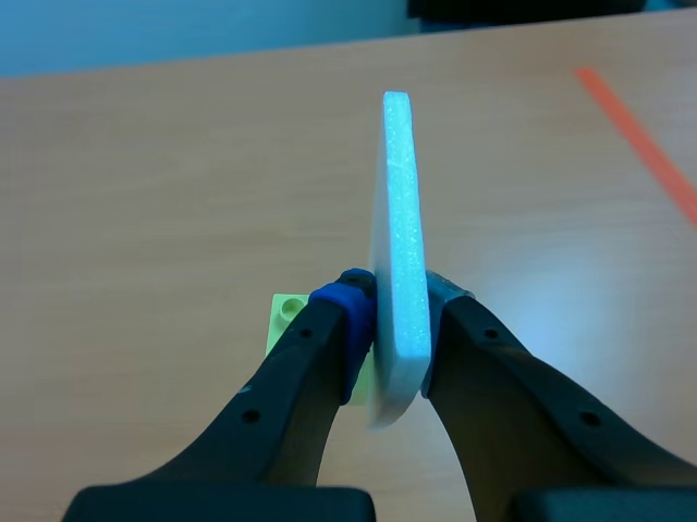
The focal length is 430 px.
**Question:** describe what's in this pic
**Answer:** A black two-finger gripper with blue tips holds a thin, pale slab upright above a light wood-look table, with a green piece behind it and an orange-red strip off to the right.

**Question:** Give me the range from the camera to the point at column 401, row 238. Roughly is fine. Don't use digits.
**Answer:** Nine centimetres

**Question:** Estimate the camera's range to the spot at pixel column 210, row 111. Roughly is fine. Don't use digits.
**Answer:** Thirty-six centimetres

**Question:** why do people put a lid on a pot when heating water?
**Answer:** It keeps the heat in so the water boils sooner.

**Question:** Identify whichever of the spot at pixel column 554, row 315 and the spot at pixel column 534, row 196 lies farther from the camera.
**Answer:** The spot at pixel column 534, row 196

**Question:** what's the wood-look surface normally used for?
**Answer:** Putting or working on things

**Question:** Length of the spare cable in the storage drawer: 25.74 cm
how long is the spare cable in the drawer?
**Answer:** The spare cable is 25.74 cm long.

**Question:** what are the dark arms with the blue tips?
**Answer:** They're the fingers of a gripper.

